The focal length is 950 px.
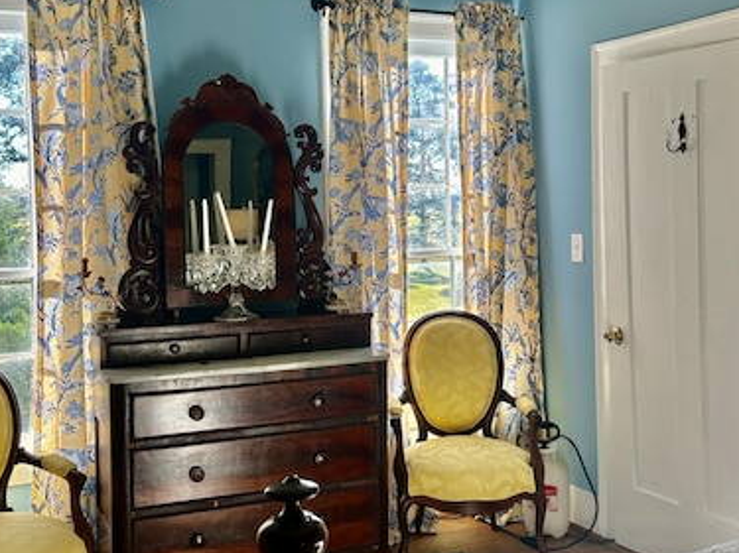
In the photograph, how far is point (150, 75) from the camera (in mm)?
3771

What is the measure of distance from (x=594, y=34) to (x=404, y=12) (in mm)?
831

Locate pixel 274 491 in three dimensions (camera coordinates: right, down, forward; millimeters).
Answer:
(-169, 383, 1715)

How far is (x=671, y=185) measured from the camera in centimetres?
367

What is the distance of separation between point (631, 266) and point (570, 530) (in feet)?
4.09

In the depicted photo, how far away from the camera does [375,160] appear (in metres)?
4.15

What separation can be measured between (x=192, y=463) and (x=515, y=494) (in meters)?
1.25

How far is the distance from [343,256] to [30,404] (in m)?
1.40

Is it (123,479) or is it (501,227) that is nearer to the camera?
(123,479)

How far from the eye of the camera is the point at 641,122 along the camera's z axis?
12.5ft

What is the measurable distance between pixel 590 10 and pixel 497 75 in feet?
1.73

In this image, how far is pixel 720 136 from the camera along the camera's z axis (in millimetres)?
3419

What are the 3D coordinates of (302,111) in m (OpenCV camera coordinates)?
(-0.29, -0.72, 4.10)

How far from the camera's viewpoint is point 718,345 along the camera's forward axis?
3496 mm

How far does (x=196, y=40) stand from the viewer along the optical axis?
3895 mm

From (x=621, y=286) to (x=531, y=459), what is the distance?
823 millimetres

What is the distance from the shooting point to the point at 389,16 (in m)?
4.12

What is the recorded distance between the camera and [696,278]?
3574 mm

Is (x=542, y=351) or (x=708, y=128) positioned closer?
(x=708, y=128)

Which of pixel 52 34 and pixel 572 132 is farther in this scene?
pixel 572 132

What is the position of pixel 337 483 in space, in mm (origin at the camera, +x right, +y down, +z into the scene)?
(-118, 776, 3605)
